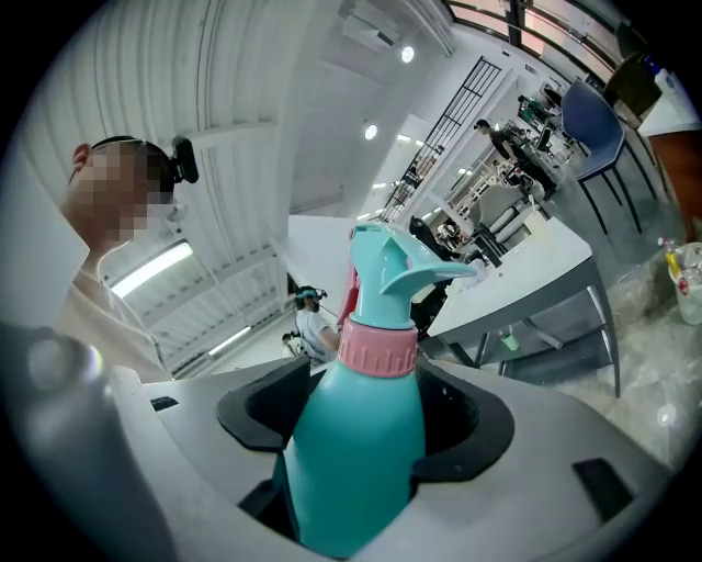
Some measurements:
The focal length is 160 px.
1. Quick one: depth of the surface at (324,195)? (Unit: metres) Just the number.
6.52
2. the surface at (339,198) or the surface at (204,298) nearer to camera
surface at (204,298)
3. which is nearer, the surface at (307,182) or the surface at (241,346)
surface at (241,346)
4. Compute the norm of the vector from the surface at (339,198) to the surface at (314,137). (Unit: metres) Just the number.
3.33
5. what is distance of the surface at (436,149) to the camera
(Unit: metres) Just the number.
4.62
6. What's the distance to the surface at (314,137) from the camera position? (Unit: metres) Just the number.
4.04
